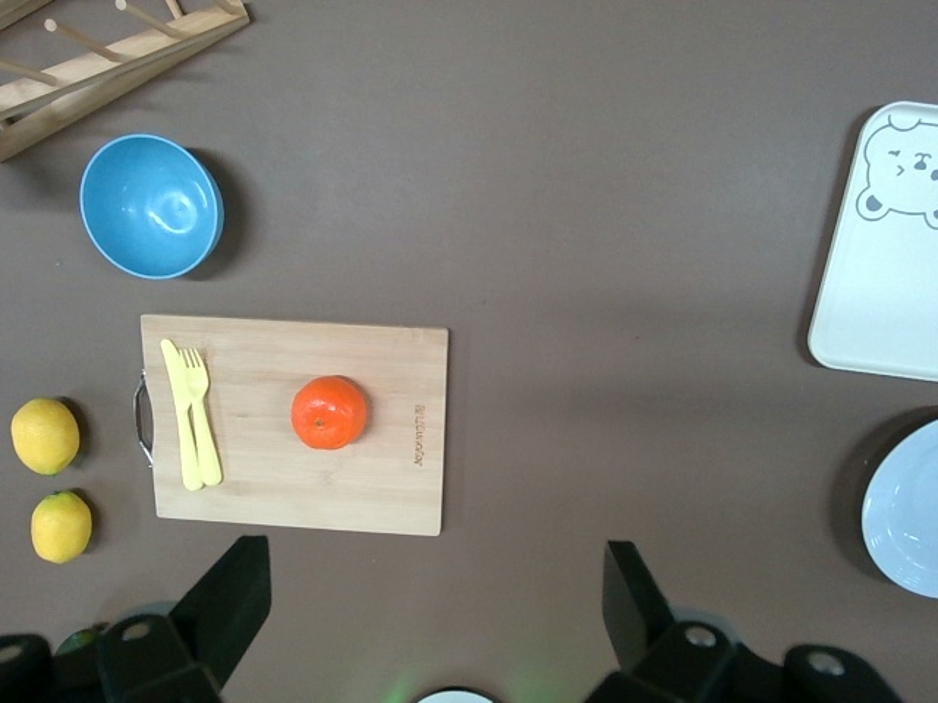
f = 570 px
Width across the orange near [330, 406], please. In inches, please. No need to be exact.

3 inches

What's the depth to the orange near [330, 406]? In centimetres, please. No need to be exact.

56 centimetres

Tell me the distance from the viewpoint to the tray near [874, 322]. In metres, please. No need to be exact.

0.59 metres

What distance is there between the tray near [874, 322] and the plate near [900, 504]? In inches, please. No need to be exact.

8 inches

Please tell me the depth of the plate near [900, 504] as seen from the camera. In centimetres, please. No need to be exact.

62 centimetres

